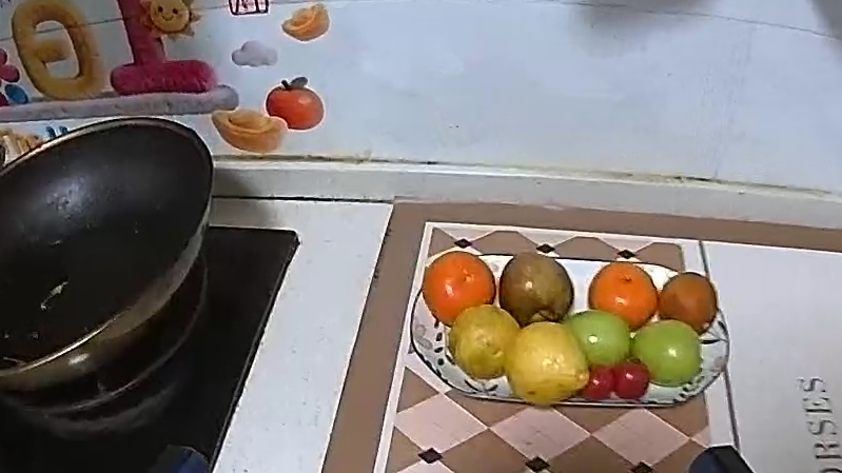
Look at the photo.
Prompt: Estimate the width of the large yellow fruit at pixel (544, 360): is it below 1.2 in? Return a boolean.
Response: False

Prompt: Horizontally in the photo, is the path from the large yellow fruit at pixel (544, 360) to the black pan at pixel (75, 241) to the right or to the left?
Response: left

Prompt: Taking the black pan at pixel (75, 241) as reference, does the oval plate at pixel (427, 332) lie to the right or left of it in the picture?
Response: right

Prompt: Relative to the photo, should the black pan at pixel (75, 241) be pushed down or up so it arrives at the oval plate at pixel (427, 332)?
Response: down

